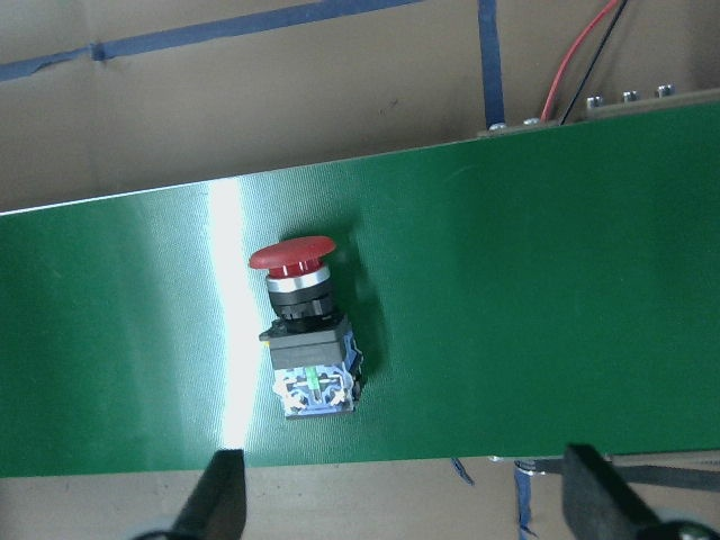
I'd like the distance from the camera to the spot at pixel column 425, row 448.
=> 25.8 centimeters.
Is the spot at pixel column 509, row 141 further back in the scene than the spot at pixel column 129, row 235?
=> No.
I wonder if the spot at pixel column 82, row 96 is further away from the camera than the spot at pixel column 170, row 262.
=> Yes.
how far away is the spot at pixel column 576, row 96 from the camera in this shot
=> 28.1 centimeters.
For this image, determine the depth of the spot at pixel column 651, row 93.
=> 27.7 centimeters.
